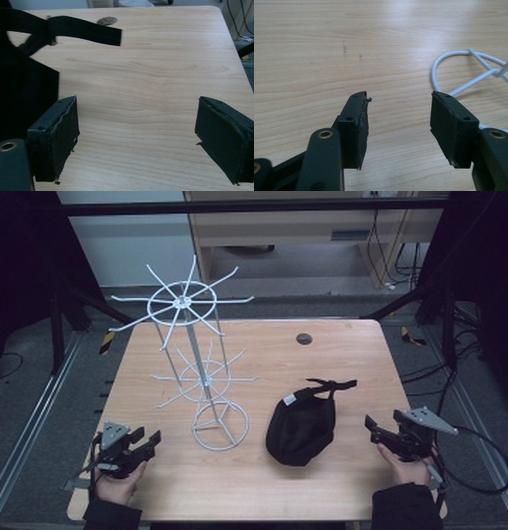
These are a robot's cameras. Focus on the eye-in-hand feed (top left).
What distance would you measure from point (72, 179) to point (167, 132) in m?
0.105

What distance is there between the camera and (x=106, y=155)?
173 mm

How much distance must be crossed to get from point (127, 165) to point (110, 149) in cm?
2.4

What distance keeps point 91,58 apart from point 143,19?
0.173 m

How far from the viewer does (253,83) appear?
1.027 meters

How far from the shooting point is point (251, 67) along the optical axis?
1120 mm

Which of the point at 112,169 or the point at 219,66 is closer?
the point at 112,169

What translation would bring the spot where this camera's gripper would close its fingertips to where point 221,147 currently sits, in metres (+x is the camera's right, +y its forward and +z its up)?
(0.036, -0.035, -0.017)

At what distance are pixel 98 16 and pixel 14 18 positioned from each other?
1.053 feet

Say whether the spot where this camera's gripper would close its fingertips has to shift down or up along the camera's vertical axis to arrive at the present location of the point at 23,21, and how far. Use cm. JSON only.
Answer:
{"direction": "up", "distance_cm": 6.8}

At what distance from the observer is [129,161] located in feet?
0.547

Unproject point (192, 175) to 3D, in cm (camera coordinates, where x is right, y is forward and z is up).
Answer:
(5.8, 15.4, -7.1)

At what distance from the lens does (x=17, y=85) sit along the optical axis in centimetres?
14.5

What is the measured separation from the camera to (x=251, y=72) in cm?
108.7

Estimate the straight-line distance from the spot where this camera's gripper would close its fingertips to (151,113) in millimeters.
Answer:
96

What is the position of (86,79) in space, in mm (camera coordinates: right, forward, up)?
(-60, 259, 24)

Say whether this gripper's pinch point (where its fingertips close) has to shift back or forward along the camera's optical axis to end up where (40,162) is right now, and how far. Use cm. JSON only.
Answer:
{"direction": "back", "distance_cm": 4.7}

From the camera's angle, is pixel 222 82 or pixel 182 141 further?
pixel 222 82

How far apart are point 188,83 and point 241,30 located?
1345 millimetres

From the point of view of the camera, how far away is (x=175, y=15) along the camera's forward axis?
15.29 inches

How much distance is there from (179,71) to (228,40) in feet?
0.407

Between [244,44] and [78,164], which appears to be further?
[244,44]

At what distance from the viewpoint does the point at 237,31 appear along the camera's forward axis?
1.262 m

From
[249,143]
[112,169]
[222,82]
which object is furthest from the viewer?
[222,82]

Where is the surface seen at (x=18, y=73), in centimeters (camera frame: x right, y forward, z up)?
(-9.2, 14.3, 1.8)

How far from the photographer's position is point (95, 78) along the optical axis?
0.846 feet

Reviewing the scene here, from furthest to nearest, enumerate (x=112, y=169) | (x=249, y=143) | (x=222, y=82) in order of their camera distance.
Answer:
(x=222, y=82) > (x=112, y=169) > (x=249, y=143)
